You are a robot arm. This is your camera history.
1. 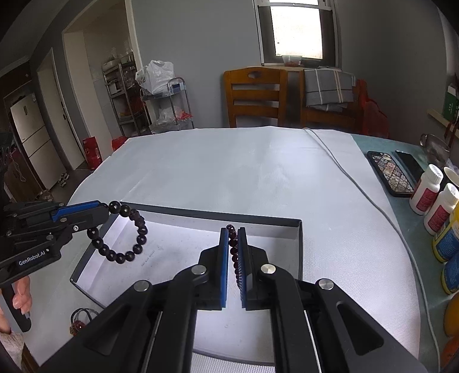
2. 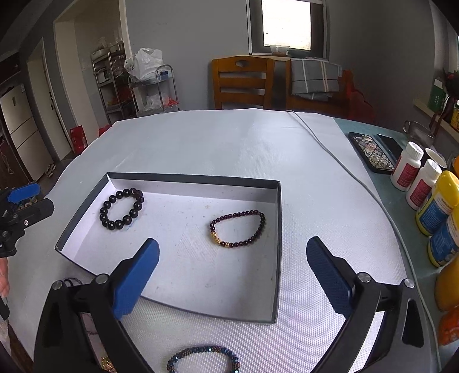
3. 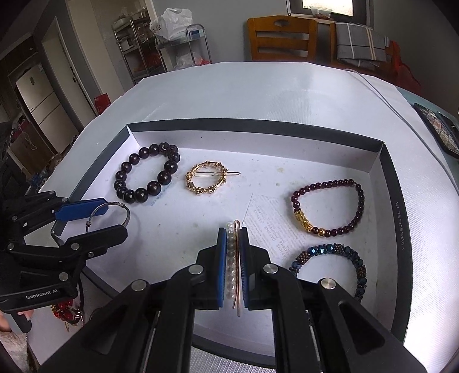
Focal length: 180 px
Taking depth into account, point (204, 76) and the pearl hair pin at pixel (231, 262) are 42.2 centimeters apart.
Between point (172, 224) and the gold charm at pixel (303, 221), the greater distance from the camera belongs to point (172, 224).
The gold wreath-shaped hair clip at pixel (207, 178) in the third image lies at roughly 17.3 centimeters from the camera.
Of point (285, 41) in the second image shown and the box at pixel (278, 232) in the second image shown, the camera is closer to the box at pixel (278, 232) in the second image shown.
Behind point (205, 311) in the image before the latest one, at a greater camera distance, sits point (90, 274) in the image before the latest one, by 2.4 centimeters.
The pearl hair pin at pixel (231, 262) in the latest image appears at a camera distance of 11.6 centimeters.
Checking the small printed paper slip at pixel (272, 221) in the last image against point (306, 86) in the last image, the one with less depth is the small printed paper slip at pixel (272, 221) in the last image.
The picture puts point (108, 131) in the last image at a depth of 30.8 centimeters.
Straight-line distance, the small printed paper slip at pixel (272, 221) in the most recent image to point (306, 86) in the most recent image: 27.3 centimeters.
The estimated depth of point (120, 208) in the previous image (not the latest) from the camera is 26.4 centimeters.
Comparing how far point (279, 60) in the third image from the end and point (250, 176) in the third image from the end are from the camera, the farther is point (279, 60) in the third image from the end.
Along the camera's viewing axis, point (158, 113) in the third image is 29.7 centimeters out.
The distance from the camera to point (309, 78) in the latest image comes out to 30.1 centimeters.
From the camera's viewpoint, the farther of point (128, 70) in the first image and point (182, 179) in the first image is point (128, 70) in the first image.
